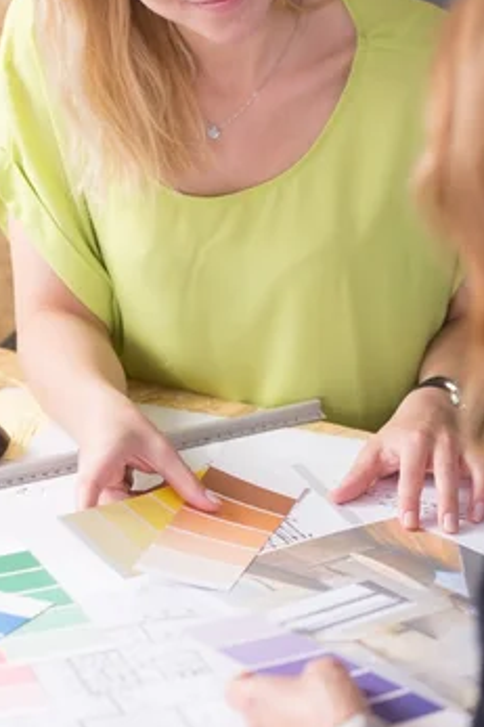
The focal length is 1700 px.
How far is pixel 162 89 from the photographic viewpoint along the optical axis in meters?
1.61

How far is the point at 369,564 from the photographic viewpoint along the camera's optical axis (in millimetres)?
1215

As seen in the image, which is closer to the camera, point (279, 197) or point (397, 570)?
point (397, 570)

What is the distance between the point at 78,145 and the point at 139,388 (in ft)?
0.78

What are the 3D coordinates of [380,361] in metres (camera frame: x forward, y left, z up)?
(1.62, -0.13, 0.00)

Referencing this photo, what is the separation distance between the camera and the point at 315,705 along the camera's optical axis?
1003 millimetres

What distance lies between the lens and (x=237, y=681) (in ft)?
3.44

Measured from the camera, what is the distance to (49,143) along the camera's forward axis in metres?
1.63

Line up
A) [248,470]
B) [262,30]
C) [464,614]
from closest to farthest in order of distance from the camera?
[464,614], [248,470], [262,30]

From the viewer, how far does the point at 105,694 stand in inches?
41.7

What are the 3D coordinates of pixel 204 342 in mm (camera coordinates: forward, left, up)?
(1610, 36, 20)

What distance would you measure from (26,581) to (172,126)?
1.83 feet

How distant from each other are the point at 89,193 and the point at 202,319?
0.53 feet

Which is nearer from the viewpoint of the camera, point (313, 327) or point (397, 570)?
point (397, 570)

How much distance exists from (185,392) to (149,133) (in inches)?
9.7

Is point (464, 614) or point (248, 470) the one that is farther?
point (248, 470)

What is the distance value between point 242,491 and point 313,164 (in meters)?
0.38

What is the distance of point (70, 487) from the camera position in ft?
4.47

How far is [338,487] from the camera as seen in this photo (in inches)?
52.1

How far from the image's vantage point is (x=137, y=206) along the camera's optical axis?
5.21ft

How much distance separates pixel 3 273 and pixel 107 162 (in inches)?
37.9

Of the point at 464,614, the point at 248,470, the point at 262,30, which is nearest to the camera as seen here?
the point at 464,614

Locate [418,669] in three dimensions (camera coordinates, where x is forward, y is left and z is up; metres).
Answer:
(1.08, -0.11, -0.19)
